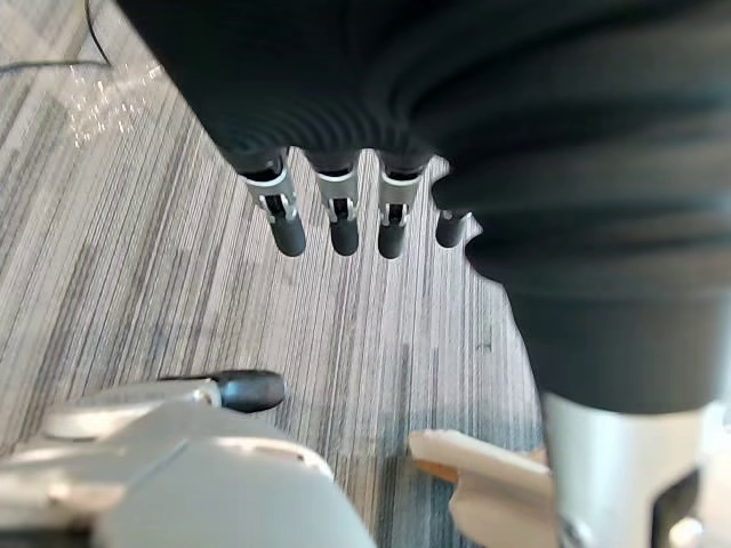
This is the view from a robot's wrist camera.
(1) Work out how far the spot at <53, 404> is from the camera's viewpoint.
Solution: 0.508 m
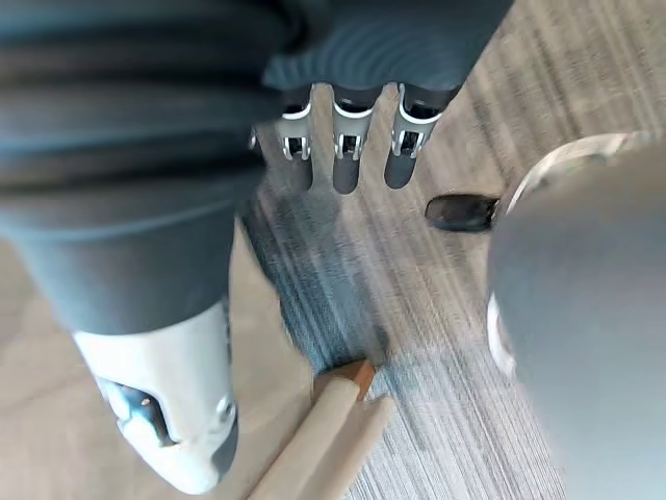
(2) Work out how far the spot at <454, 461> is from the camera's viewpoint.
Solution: 0.671 m
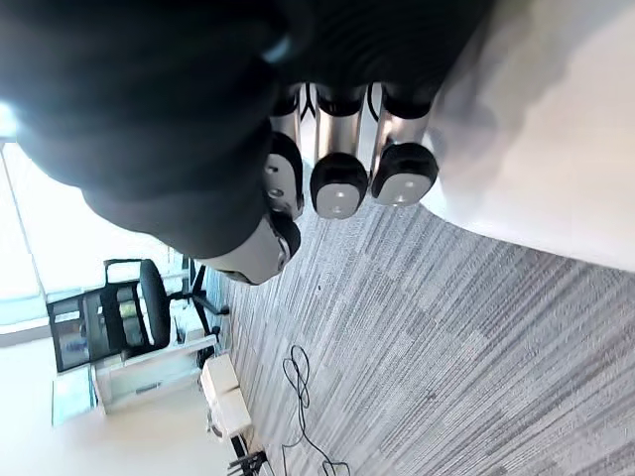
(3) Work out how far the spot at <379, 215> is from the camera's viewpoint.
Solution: 0.807 m
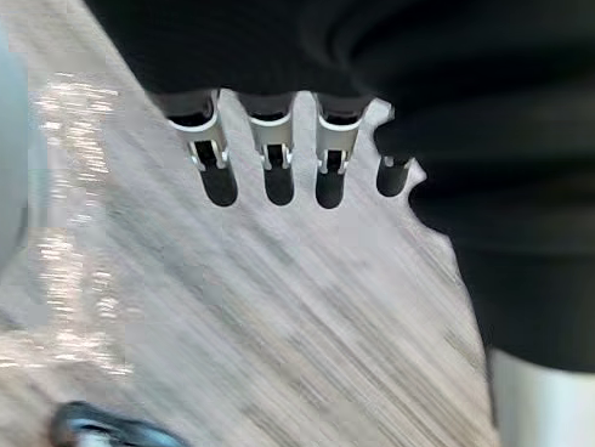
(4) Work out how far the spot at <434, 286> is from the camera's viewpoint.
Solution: 0.657 m
